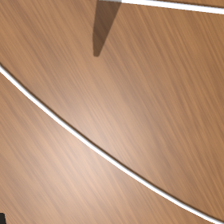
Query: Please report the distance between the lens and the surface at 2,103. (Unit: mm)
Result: 224 mm or so.
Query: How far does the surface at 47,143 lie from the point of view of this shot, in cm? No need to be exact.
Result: The camera is 23 cm from the surface at 47,143.
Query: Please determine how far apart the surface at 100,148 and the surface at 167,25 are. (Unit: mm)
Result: The distance is about 104 mm.
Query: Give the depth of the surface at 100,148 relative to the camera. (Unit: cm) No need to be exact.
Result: Roughly 23 cm.
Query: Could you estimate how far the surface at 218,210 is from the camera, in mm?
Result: It's 232 mm away.
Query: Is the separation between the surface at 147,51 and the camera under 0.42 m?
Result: Yes.
